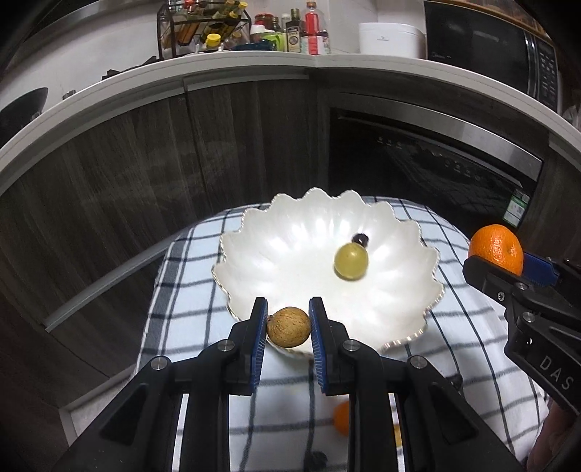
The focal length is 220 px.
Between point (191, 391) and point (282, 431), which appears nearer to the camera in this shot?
point (191, 391)

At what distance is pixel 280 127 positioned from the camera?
0.543 m

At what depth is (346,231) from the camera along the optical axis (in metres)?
0.361

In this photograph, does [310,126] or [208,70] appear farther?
[310,126]

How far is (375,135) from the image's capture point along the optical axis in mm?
508

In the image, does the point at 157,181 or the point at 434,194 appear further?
the point at 434,194

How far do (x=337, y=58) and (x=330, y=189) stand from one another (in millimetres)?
439

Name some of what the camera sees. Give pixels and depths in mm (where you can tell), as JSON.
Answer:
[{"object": "orange mandarin", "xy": [496, 249]}, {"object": "dark grape", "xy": [360, 239]}, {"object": "small brown round fruit", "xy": [289, 327], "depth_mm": 101}, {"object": "oven", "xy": [454, 155], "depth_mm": 371}, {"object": "white scalloped bowl", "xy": [290, 254], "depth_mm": 347}, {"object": "green grape", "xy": [351, 261], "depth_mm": 282}]

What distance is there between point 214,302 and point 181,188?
0.295 metres

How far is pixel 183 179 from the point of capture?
1.440ft

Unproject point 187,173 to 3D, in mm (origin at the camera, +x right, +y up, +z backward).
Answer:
(-221, 163, -439)

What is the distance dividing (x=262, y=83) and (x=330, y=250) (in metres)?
0.431

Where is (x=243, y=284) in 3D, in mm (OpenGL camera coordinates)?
(-56, -47, -277)

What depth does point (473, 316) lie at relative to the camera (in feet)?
0.750

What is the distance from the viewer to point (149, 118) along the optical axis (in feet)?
1.040

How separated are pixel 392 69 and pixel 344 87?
0.575 ft

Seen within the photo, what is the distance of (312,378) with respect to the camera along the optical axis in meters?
0.210

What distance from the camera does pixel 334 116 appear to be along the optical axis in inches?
22.30
